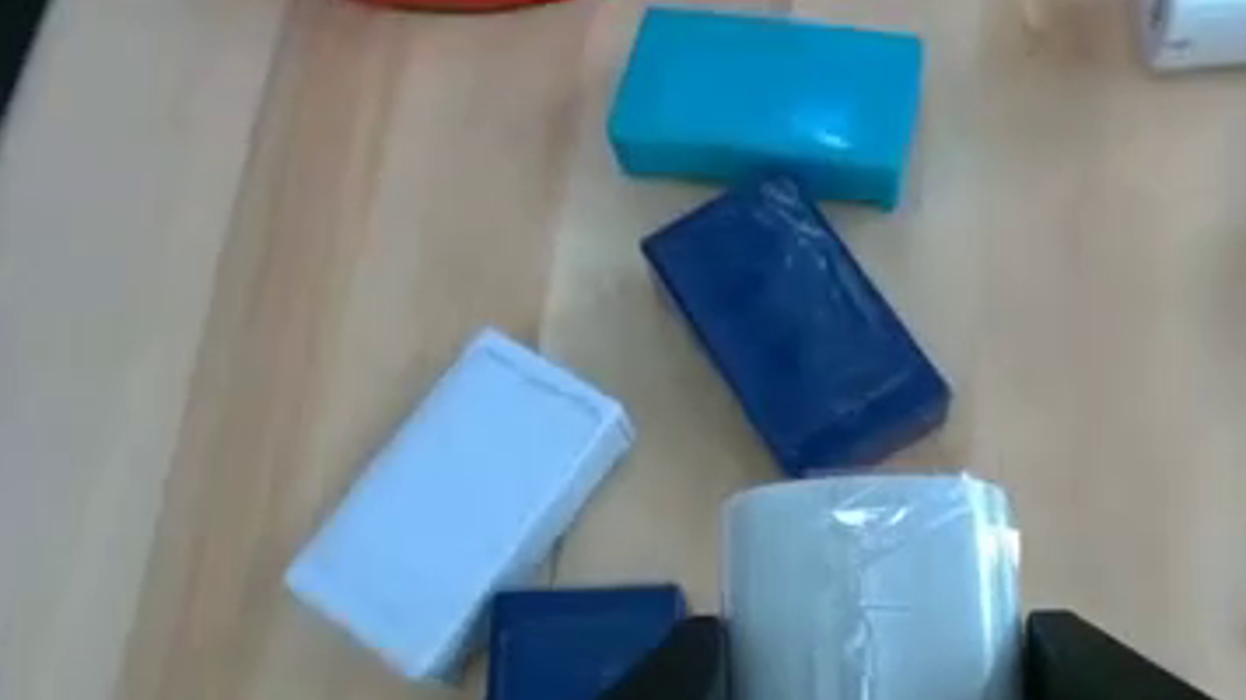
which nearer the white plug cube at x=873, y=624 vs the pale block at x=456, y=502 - the white plug cube
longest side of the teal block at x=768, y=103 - 6.4cm
